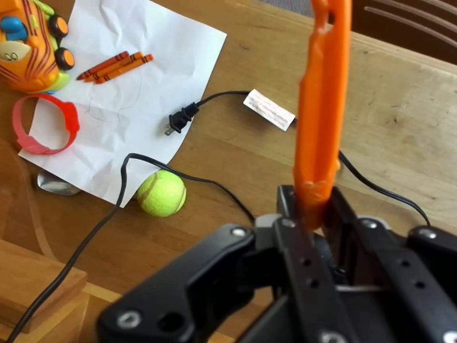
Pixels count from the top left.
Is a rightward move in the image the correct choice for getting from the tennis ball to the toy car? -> no
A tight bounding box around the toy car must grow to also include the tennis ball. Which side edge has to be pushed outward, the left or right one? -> right
